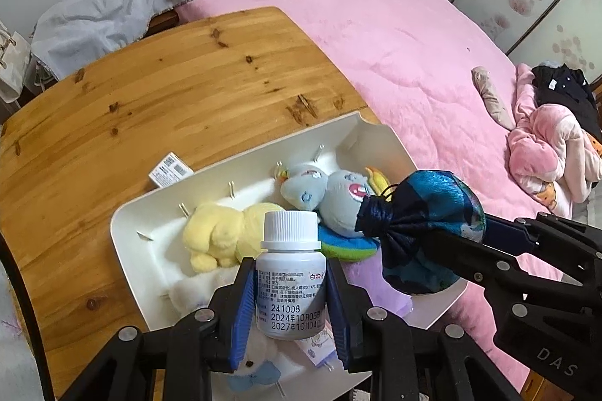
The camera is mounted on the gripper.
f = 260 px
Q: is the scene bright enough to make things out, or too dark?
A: Bright enough
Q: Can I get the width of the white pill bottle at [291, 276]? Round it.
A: 3 centimetres.
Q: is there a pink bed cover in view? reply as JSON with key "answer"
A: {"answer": "yes"}
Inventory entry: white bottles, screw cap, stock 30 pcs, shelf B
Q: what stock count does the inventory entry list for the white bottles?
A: 30 pcs
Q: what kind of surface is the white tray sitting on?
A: It is sitting on a wooden table.
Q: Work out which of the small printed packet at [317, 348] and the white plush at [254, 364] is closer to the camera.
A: The white plush.
